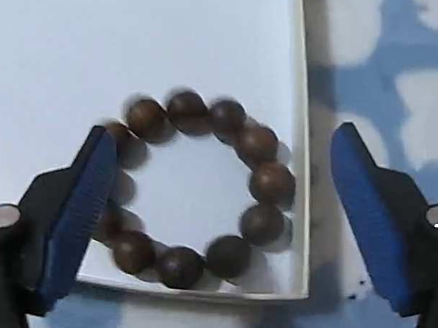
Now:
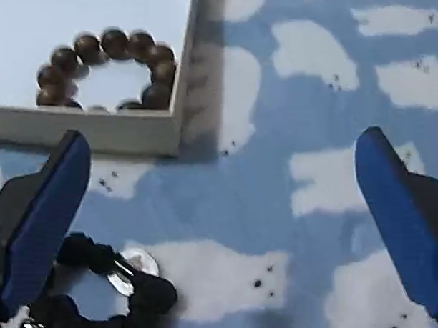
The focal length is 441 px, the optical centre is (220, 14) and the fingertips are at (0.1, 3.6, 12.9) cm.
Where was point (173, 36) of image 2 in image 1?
[271, 99]
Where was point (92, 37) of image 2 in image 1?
[152, 103]
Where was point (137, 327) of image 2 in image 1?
out of view
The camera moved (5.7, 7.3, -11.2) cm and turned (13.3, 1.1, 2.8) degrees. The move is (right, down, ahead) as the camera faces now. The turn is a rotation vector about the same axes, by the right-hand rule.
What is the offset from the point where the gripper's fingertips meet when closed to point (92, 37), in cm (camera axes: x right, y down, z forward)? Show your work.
Match in image 1: (152, 103)
Lens distortion: small
Without the rotation = (152, 103) rotated by (-13.3, -1.1, -2.8) degrees = (145, 221)
Shift in y = 221 − 37 = 184 px
Pixels from centre = 221 − 14 = 207 px
Depth = (focal length × move down − pixels from centre × move ahead) / shift = (441 × 7.3 − 207 × (-11.2)) / 184 = (3219.3 − (-2318.4)) / 184 = 5537.7 / 184 = 30.1 cm
Right of the camera ≈ -9.0 cm
Down from the camera ≈ 1.6 cm
From the fingertips = (right, down, depth) − fingertips = (-9.0, 1.6, 30.1) − (0.1, 3.6, 12.9) = (-9.1, -2.0, 17.2) cm
Would closing now pinch that exact spot? no
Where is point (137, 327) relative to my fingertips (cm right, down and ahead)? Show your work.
Match in image 1: out of view, so can't triangulate
Depth by eye ≈ 13.6 cm
Right of the camera ≈ -3.2 cm
Down from the camera ≈ 12.0 cm
From the fingertips = (right, down, depth) − fingertips = (-3.2, 12.0, 13.6) − (0.1, 3.6, 12.9) = (-3.3, 8.4, 0.7) cm
Would closing now pinch that exact spot? no
